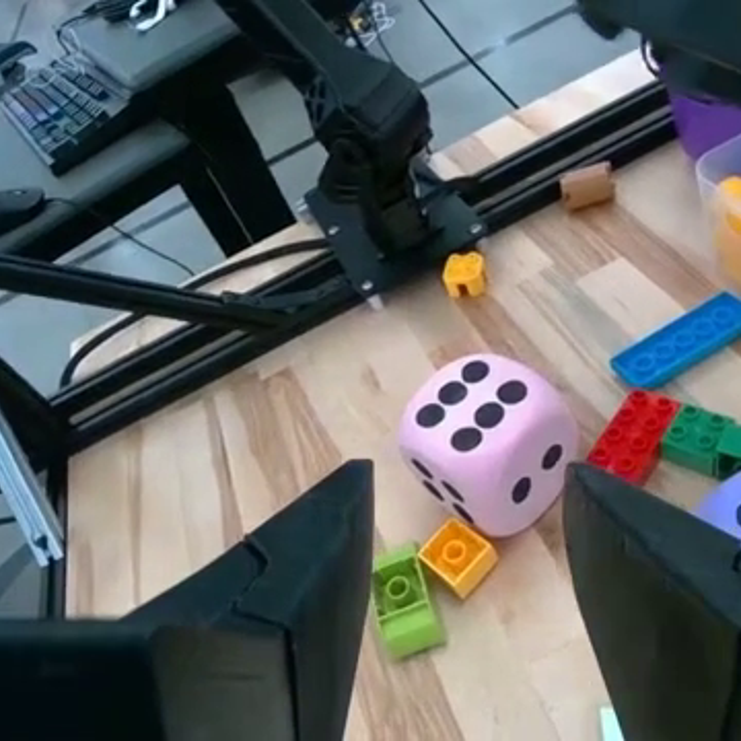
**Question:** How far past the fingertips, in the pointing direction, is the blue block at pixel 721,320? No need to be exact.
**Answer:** 33 cm

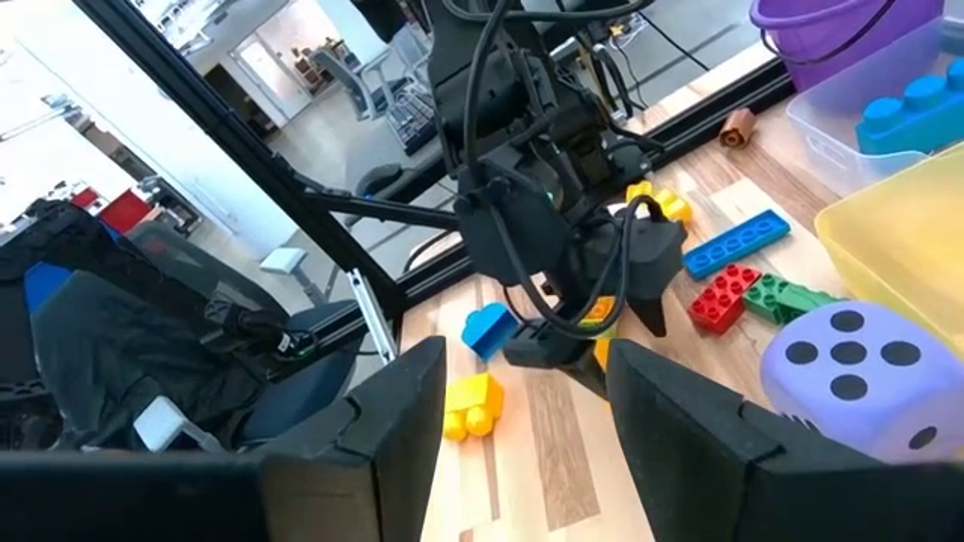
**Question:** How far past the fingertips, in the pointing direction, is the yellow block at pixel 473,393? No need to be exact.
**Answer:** 33 cm

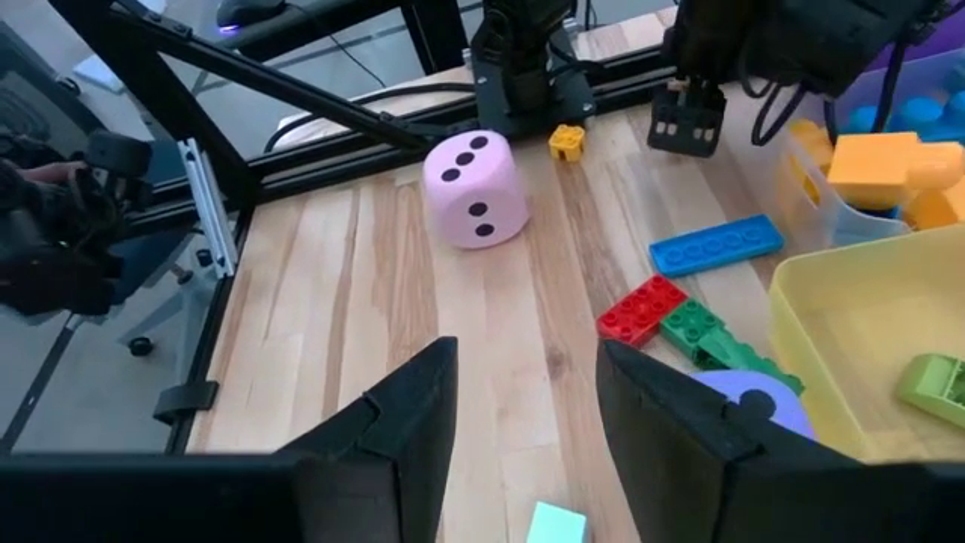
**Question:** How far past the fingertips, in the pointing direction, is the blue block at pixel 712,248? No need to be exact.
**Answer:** 28 cm

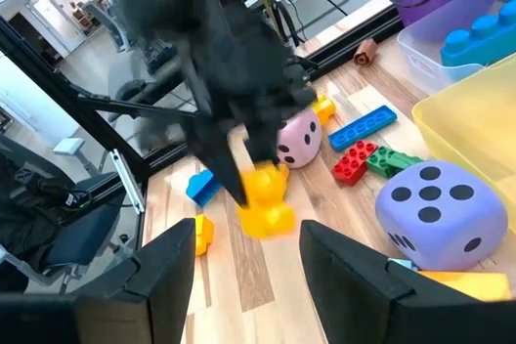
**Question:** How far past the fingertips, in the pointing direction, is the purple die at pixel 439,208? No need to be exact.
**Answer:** 15 cm

